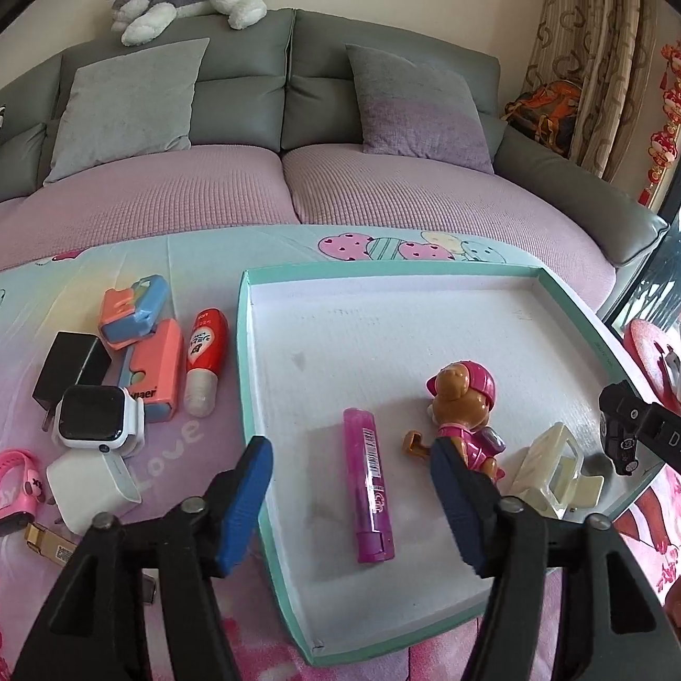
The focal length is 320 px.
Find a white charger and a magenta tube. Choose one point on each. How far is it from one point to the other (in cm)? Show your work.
White charger: at (89, 487), depth ≈ 10.8 cm
Magenta tube: at (368, 485), depth ≈ 14.7 cm
Difference across the image ≈ 13.4 cm
Depth difference = 14.7 - 10.8 = 3.9 cm
Straight-line distance = sqrt(difference across the image^2 + depth difference^2) = sqrt(13.4^2 + 3.9^2) = 14.0 cm
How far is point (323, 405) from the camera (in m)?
0.185
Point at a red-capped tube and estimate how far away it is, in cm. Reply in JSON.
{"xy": [204, 362], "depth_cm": 17.3}
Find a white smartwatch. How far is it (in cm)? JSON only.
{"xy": [94, 419], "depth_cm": 11.6}
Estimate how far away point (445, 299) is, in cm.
26.5
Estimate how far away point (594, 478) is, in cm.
13.8
